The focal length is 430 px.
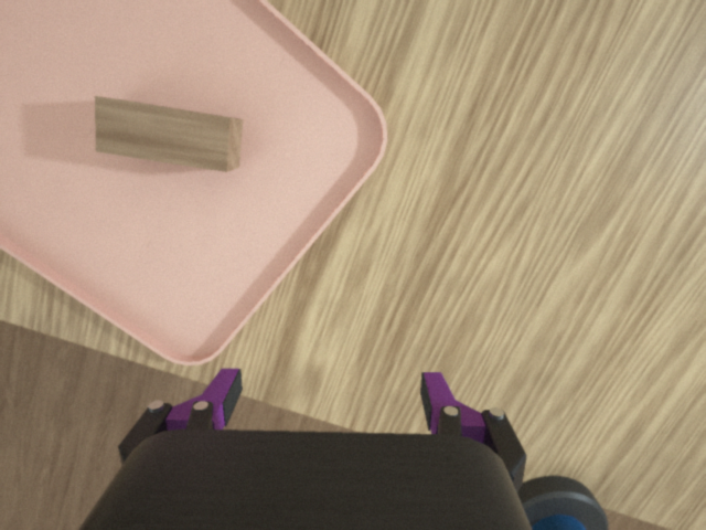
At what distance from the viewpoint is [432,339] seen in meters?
0.326

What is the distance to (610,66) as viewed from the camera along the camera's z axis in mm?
270

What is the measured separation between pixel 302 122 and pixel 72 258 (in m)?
0.188

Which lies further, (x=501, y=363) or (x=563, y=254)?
(x=501, y=363)

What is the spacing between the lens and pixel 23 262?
0.292 meters

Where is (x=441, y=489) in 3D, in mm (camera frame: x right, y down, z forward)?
(19, 48, 91)

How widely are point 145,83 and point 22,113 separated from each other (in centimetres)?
8.2

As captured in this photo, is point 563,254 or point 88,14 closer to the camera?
point 88,14

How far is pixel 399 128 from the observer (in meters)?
0.280

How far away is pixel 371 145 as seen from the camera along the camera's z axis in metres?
0.280

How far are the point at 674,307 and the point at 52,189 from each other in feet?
1.468

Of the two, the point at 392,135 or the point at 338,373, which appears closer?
the point at 392,135

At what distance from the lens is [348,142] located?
0.918ft

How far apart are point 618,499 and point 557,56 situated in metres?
0.363

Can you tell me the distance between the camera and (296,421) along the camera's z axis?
4.427 feet

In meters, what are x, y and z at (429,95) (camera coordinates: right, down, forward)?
(0.049, -0.108, 0.275)

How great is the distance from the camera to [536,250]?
306 mm
